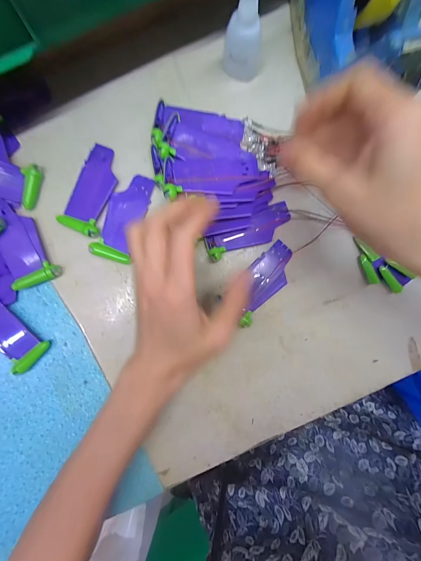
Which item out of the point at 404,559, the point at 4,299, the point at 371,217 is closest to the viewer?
the point at 371,217

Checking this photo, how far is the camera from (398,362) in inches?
10.19

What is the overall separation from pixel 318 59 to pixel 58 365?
0.388m

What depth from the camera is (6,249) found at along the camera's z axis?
243mm

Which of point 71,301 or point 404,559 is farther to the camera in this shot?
point 71,301

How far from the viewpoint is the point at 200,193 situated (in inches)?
9.32

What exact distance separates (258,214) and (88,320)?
0.679 ft

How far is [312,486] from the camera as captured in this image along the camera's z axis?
10.82 inches

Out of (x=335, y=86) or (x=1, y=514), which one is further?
(x=1, y=514)

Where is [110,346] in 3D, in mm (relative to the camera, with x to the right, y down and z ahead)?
(-103, 69, 258)

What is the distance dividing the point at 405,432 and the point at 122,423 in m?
0.347

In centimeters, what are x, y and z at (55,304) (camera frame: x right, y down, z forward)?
(-15.9, 2.5, 25.6)

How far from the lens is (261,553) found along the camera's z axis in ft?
0.759

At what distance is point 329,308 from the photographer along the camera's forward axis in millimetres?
260

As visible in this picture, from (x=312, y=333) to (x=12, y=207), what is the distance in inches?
13.11

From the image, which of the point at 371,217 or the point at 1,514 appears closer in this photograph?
the point at 371,217

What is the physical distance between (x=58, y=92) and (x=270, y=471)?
497 mm

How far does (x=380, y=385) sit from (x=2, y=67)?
16.95 inches

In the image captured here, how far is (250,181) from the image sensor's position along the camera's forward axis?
0.242m

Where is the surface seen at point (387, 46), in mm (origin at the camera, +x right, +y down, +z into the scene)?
(119, -158, 167)

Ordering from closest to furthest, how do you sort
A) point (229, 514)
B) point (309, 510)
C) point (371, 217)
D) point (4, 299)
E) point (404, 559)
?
point (371, 217) → point (404, 559) → point (309, 510) → point (4, 299) → point (229, 514)

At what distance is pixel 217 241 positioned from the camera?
0.252 metres

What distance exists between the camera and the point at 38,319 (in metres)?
0.254
